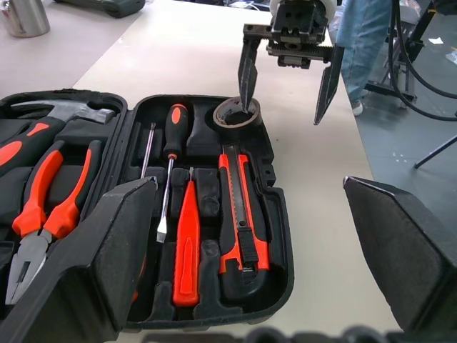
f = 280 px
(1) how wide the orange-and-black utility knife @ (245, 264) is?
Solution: It's about 3.4 centimetres across.
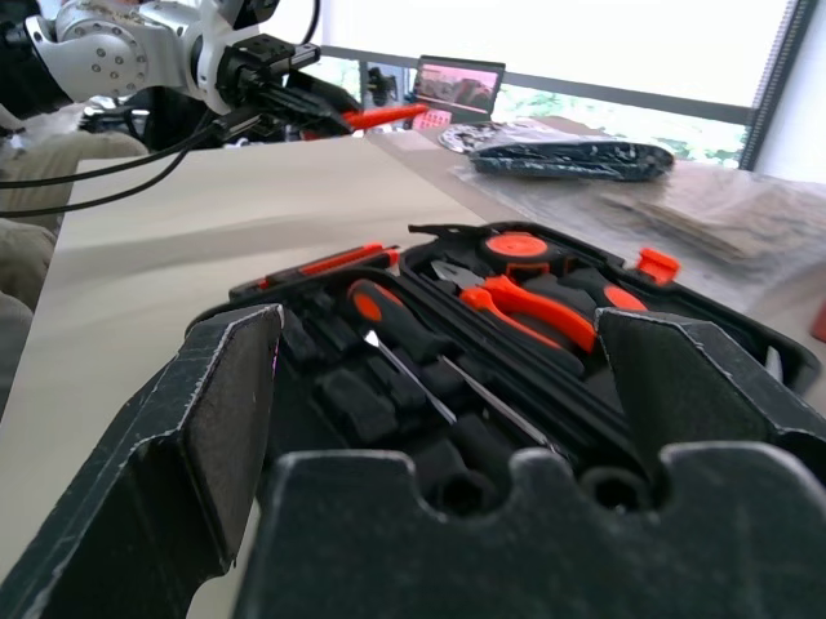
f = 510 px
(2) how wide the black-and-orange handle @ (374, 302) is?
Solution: It's about 2.5 centimetres across.
